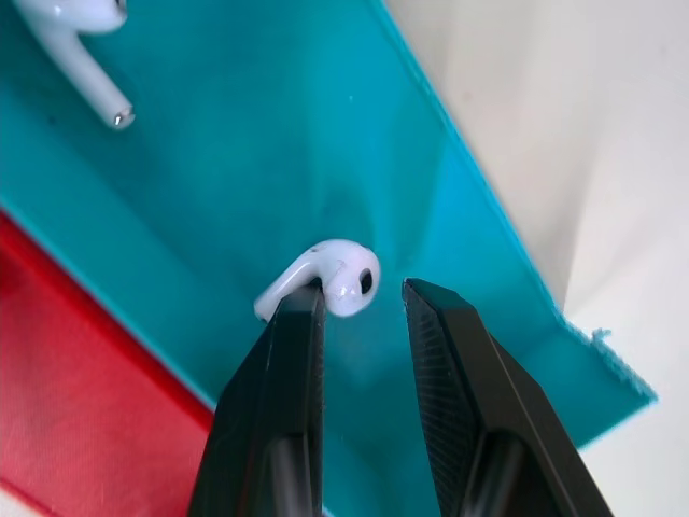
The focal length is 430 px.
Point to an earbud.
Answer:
(323, 280)

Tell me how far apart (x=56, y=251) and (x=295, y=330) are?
0.135ft

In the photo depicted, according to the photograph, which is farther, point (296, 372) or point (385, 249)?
point (385, 249)

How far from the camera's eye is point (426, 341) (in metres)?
0.080

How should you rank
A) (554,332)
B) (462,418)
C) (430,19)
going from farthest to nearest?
(554,332) → (430,19) → (462,418)

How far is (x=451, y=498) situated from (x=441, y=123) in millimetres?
83

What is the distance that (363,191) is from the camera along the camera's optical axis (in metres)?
0.109

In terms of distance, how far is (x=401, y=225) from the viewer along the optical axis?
0.114m

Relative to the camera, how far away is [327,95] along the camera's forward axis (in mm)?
100

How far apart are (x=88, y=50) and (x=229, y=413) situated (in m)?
0.076

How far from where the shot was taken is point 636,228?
129mm

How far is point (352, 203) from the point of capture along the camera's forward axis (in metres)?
0.109

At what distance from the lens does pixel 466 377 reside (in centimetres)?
6.3

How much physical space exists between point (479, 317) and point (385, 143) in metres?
0.052

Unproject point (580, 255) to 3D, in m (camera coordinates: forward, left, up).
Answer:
(0.127, -0.073, 0.001)

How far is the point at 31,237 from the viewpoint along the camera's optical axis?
0.072 m

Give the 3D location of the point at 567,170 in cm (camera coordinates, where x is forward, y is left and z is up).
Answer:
(11.9, -6.5, 2.5)

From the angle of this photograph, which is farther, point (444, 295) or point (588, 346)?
point (588, 346)
